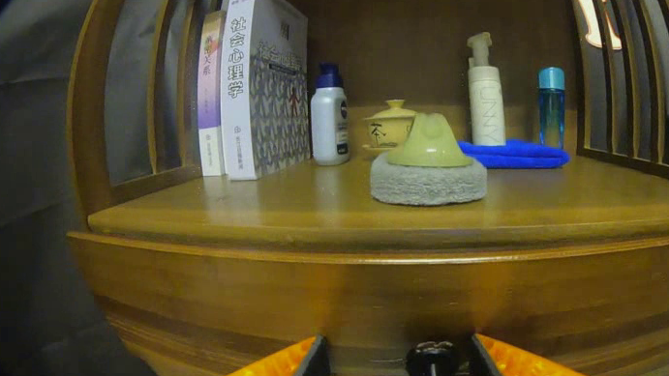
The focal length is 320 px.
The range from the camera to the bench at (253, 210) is 7.7 inches.
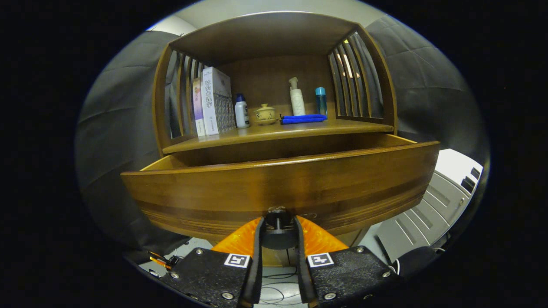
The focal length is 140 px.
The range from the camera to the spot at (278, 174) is 5.1 inches.
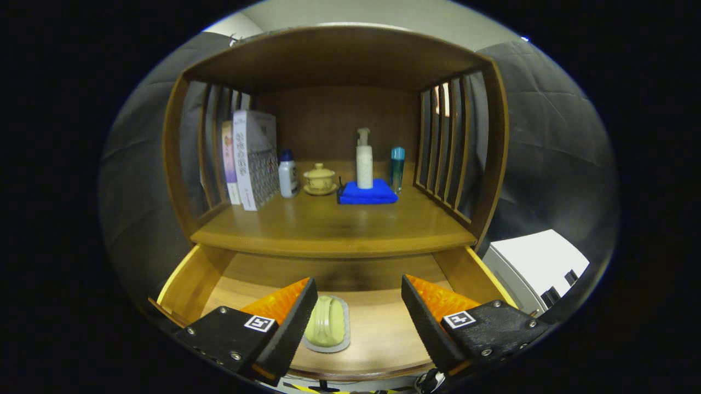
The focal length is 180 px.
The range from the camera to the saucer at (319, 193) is 17.1 inches.
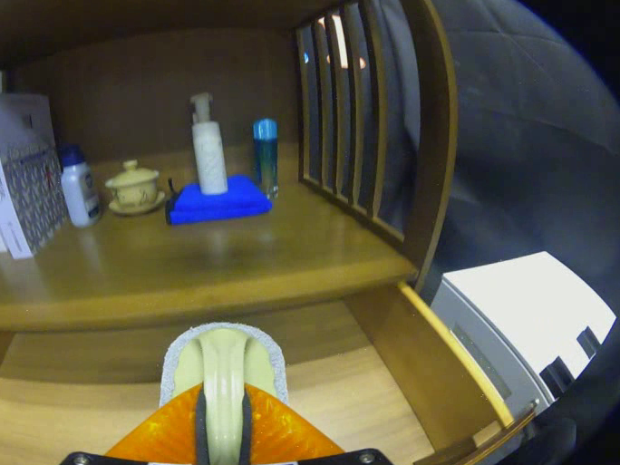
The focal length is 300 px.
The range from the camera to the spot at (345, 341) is 12.6 inches.
